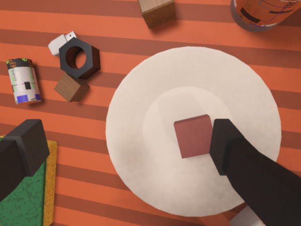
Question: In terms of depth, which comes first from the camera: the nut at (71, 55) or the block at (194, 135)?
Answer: the block

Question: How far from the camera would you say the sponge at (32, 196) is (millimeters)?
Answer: 229mm

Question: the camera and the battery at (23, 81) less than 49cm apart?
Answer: yes

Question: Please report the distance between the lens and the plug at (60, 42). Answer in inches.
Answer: 8.8in

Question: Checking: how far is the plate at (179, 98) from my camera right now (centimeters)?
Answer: 21.1cm

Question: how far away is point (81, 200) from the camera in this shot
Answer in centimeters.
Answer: 24.6cm

